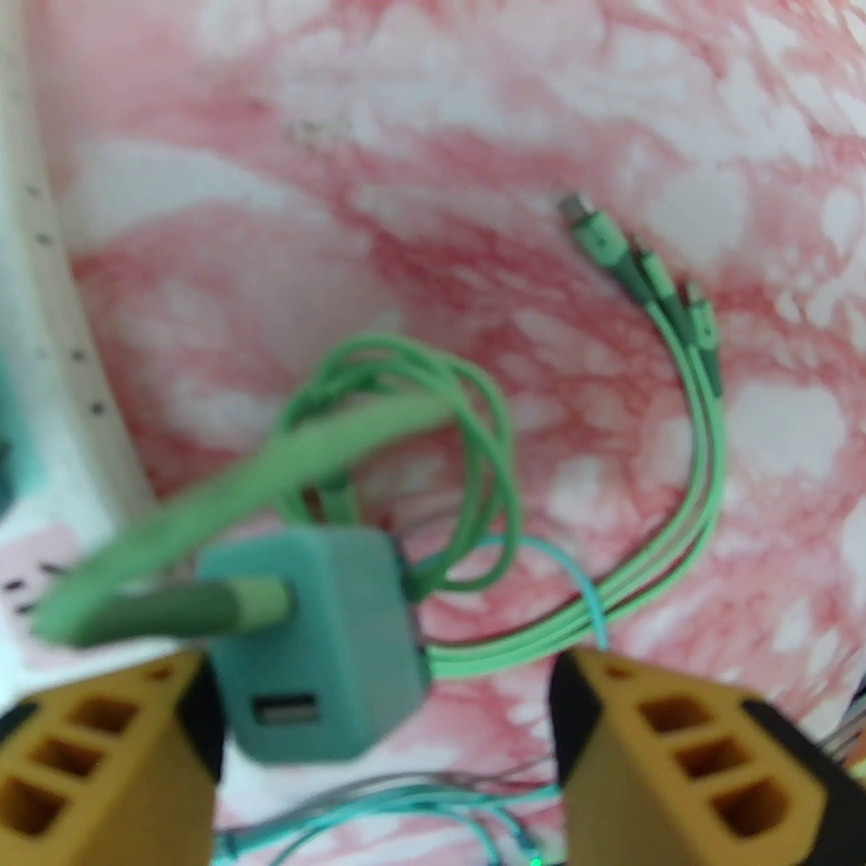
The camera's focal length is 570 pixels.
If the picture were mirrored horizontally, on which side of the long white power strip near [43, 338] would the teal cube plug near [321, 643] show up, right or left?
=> left
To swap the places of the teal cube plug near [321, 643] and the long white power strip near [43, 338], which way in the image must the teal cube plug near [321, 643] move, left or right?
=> left
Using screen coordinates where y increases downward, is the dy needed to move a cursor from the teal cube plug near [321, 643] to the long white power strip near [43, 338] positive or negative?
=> negative
